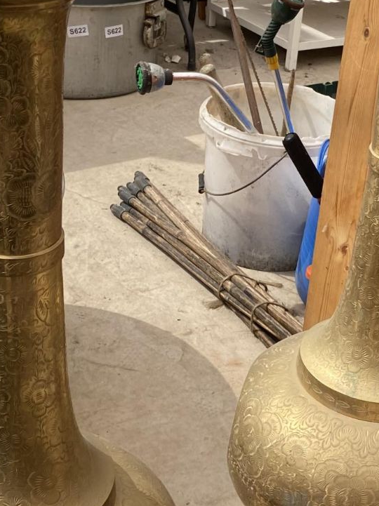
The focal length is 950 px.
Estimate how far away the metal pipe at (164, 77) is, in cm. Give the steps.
Edge pixels: (135, 86), (255, 129)
True size ≈ 32.2 cm
Size in the image = √((255 - 135)² + (129 - 86)²) = 127 px
Distance from the camera = focal length · true size / size in the image = 950 · 32.2 / 127 = 240.9 cm
